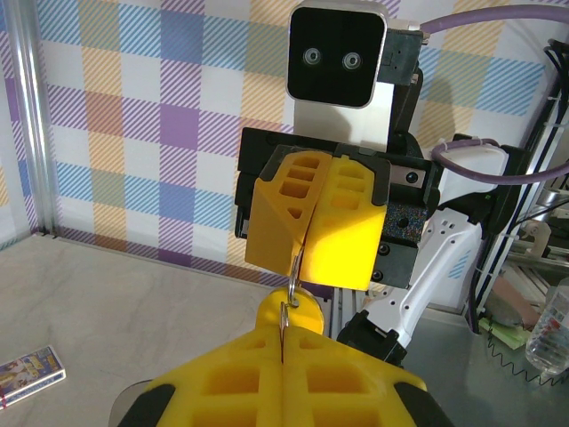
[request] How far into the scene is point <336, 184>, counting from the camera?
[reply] 0.13 m or so.
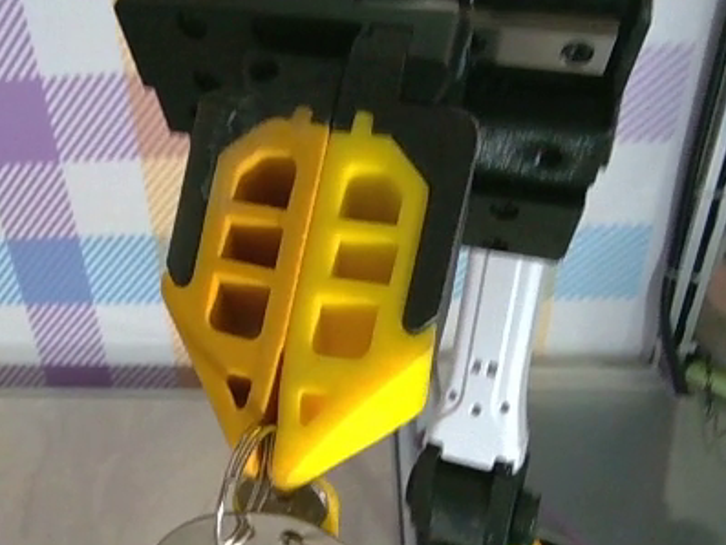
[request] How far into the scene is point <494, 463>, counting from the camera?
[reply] 0.48 m or so.
